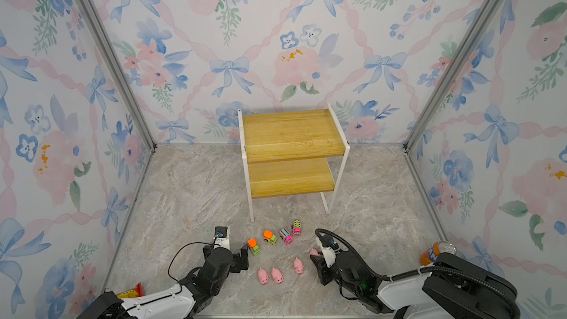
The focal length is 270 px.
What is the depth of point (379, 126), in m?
1.186
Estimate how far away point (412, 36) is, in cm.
88.4
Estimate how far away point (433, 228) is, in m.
0.981
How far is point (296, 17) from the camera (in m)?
0.851
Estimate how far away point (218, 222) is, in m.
0.985
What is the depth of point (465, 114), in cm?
92.6
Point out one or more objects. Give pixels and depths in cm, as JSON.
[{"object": "pink toy truck blue top", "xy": [284, 234], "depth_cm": 92.2}, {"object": "pink toy truck green top", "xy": [297, 229], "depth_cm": 93.3}, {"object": "wooden two-tier shelf white frame", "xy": [282, 148], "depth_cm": 76.1}]
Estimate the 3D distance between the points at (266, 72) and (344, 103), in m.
0.344
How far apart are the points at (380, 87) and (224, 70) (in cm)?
59.4
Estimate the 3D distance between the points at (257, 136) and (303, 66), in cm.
37.4
